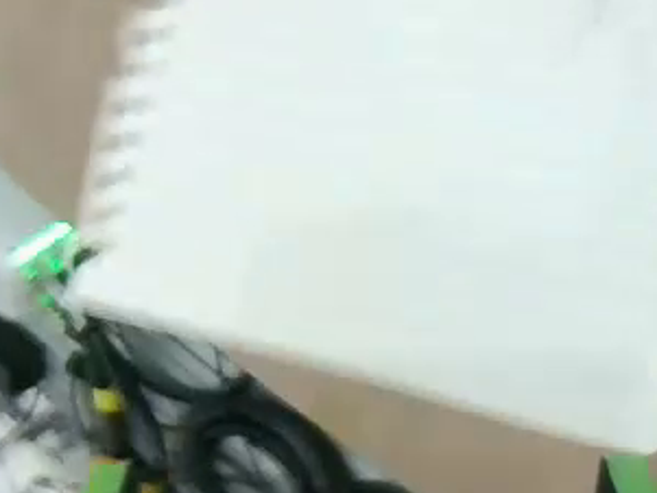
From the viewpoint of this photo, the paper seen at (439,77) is 160 millimetres away.
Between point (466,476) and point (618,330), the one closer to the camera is point (618,330).
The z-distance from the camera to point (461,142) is 159 millimetres.
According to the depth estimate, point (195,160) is 173 millimetres from the camera.
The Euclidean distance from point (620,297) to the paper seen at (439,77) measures 58 millimetres.
